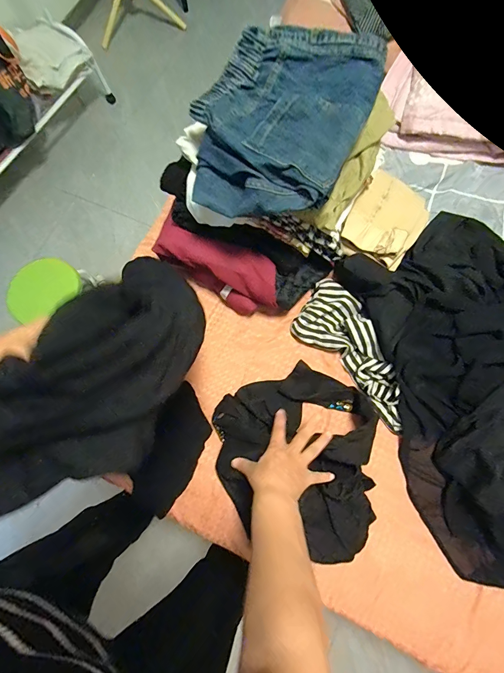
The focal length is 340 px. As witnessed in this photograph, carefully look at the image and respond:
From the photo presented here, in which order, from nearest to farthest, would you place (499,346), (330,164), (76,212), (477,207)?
(330,164)
(499,346)
(477,207)
(76,212)

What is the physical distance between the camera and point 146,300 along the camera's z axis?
754 millimetres

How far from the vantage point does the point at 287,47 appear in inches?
21.50

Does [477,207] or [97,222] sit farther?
[97,222]

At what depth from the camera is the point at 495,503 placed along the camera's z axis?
0.557 meters

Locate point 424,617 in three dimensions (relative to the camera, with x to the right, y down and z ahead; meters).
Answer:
(0.291, 0.474, 0.570)

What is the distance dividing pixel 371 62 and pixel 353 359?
0.507 m

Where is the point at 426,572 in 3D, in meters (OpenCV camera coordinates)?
(0.302, 0.407, 0.585)

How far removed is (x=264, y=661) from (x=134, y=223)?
1608 millimetres

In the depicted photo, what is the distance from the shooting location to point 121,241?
5.154ft

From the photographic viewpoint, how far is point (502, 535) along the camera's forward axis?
584 mm

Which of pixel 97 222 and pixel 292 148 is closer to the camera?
pixel 292 148

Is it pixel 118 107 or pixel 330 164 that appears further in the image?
pixel 118 107

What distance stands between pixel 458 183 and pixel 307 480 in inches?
29.87

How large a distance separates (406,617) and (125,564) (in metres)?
0.792

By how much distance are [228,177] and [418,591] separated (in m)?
0.762

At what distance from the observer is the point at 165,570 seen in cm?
99.4

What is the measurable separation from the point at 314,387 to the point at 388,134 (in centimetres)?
64.2

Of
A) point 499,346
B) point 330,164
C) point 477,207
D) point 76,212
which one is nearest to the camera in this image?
point 330,164

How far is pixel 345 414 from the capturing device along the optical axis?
0.689 m

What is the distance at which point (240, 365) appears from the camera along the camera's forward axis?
0.724m

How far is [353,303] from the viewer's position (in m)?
0.705

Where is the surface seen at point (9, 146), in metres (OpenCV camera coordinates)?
(-0.986, -0.774, 1.374)
